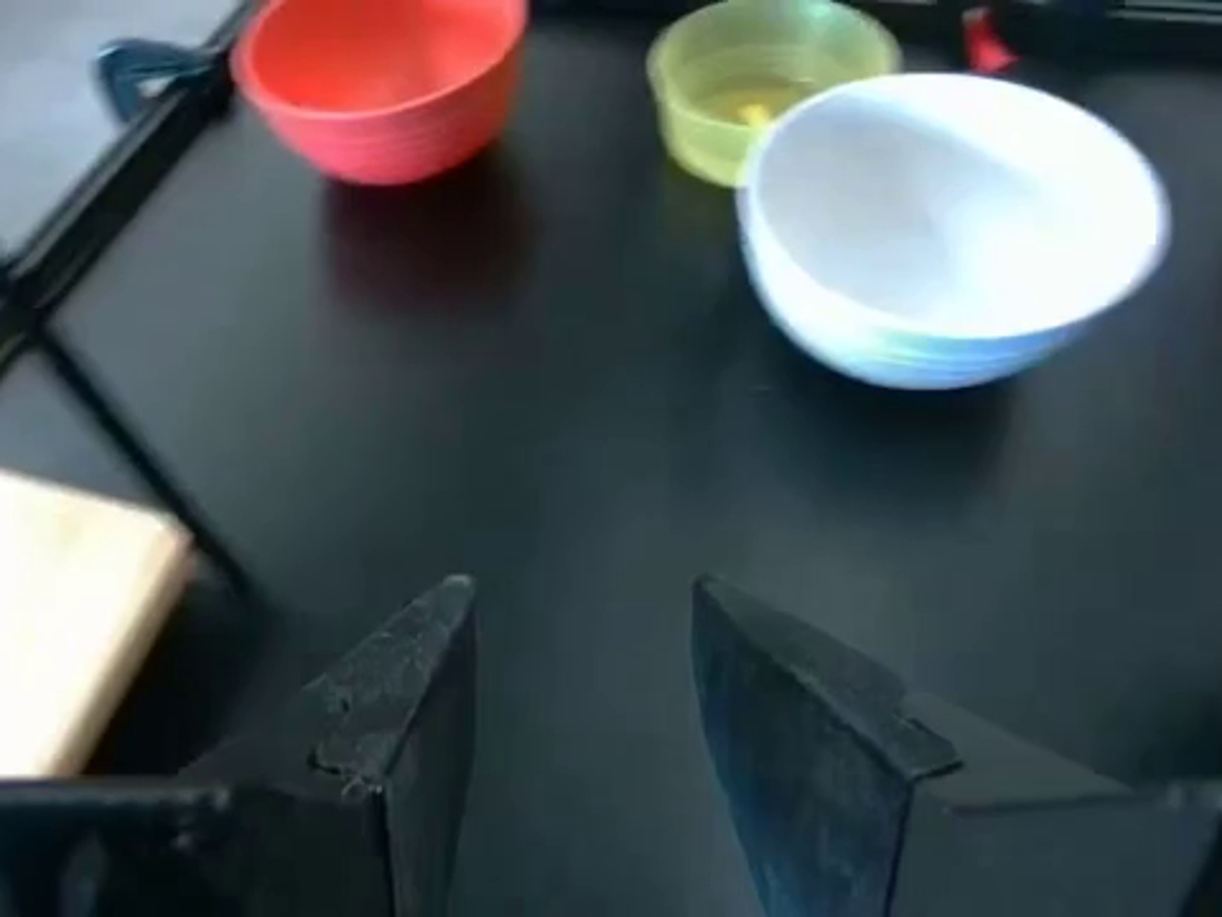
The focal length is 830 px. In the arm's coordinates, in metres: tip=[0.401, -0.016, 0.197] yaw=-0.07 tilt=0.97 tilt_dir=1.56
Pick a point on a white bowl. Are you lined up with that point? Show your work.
White bowl: pixel (955, 227)
Going straight down, the gripper lands at: (597, 875)
Error right in the image: about 0.178 m
Error up in the image: about 0.256 m
Image right, in the arm's axes = (cos(yaw), sin(yaw)) = (cos(-0.07), sin(-0.07)) = (0.998, -0.070)
Image up, in the arm's axes = (-sin(yaw), cos(yaw)) = (0.070, 0.998)
Move = error right * image right + error up * image up = 0.178 * (0.998, -0.070) + 0.256 * (0.070, 0.998) = (0.196, 0.243) m
Target = tip + move = (0.401, -0.016) + (0.196, 0.243) = (0.597, 0.227) m
Length of the move = sqrt(0.196^2 + 0.243^2) = 0.312 m
Lined up (within 0.02 m)? 0.312 >= 0.02, so no
